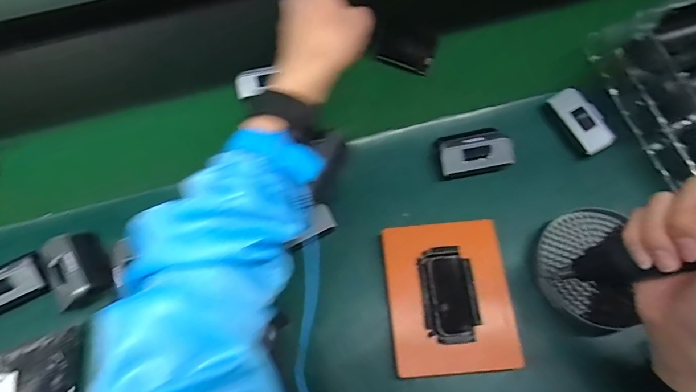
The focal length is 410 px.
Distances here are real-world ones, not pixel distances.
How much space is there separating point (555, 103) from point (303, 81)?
0.298m

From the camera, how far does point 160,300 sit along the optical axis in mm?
226

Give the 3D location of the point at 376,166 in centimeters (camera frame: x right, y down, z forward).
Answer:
(3.4, -3.6, 48.4)

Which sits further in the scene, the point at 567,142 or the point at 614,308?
the point at 567,142

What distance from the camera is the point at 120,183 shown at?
2.381 feet

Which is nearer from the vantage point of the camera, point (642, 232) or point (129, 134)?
point (642, 232)

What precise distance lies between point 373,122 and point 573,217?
35.9cm

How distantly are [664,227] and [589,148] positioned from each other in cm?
19.8

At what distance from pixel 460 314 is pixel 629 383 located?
0.158m

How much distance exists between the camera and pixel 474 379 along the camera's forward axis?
349mm

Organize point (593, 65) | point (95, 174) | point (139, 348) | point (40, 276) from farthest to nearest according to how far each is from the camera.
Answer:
1. point (95, 174)
2. point (593, 65)
3. point (40, 276)
4. point (139, 348)

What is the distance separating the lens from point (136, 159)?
73.7 centimetres

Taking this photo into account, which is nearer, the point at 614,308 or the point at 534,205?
the point at 614,308

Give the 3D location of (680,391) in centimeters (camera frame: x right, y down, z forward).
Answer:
(23.8, 14.0, 29.0)

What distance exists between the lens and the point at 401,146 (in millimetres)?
480

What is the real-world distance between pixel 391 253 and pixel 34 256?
14.44 inches

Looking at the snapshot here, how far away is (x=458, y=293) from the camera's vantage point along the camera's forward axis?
1.277 ft

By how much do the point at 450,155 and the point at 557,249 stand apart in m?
0.139

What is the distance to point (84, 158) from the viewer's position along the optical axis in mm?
695

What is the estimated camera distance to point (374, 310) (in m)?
0.382

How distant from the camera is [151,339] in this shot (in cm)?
21.7

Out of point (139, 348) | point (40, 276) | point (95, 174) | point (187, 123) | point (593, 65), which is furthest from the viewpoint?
point (187, 123)

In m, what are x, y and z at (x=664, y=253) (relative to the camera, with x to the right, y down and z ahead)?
(0.199, 0.036, 0.254)
